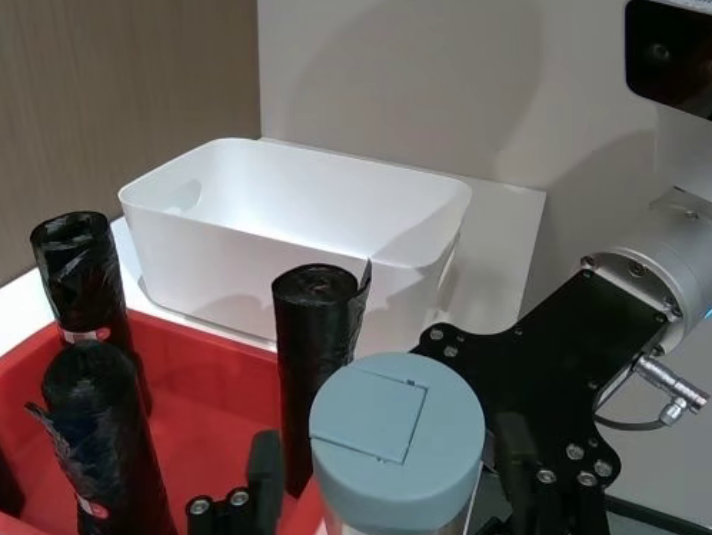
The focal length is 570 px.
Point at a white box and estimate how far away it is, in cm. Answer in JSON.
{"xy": [240, 210], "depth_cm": 68.1}
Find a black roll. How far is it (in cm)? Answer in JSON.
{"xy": [320, 299], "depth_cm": 30.1}
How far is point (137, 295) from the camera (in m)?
0.572
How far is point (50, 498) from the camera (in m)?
0.366
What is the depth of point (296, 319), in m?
0.302
